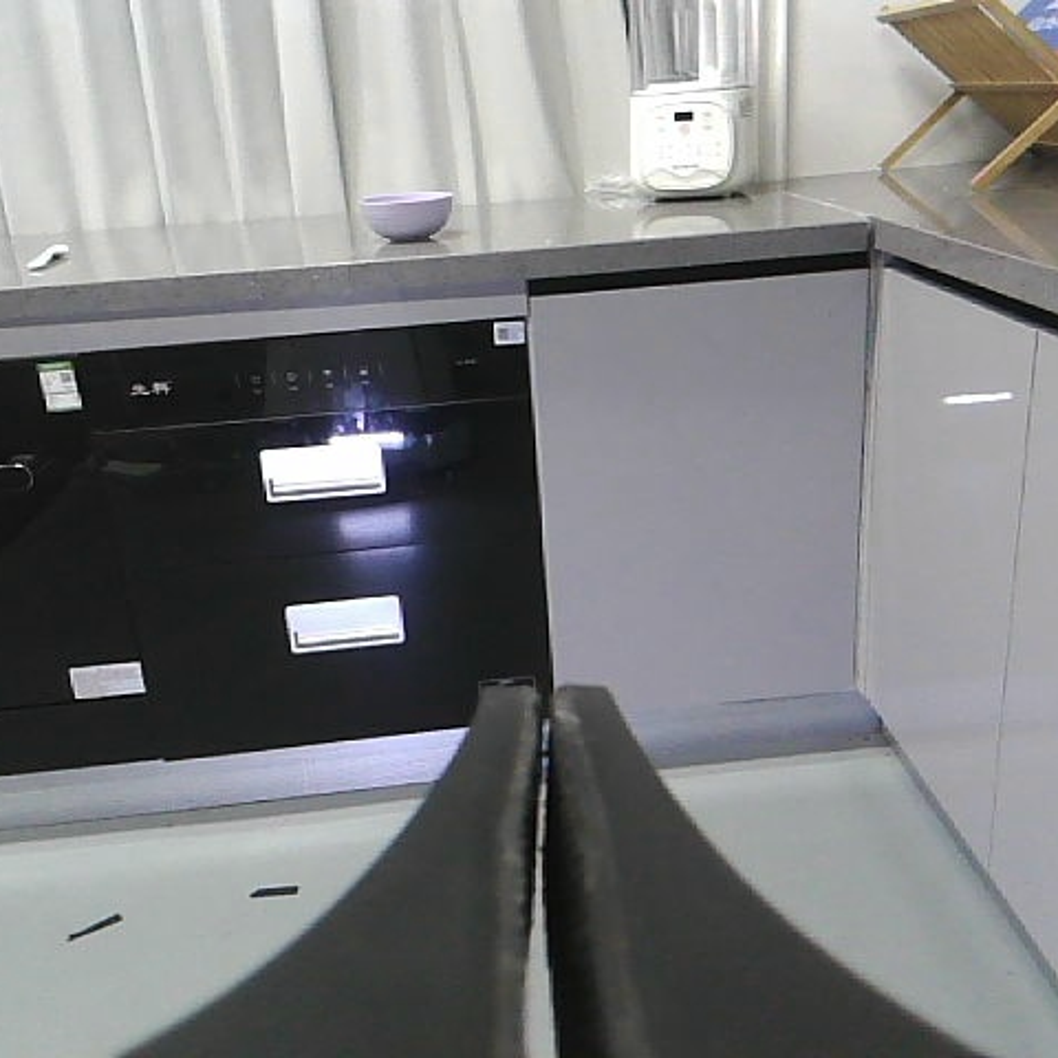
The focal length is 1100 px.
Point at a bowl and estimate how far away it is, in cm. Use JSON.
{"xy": [411, 212], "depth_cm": 150.0}
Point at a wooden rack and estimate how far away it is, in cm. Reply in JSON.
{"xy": [1023, 78], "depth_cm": 160.8}
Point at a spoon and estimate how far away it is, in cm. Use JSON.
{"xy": [47, 256], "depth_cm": 159.0}
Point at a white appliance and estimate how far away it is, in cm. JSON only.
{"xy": [693, 137], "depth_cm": 172.8}
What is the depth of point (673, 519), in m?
1.572
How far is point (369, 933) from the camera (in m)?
0.072
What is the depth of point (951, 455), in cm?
126.9
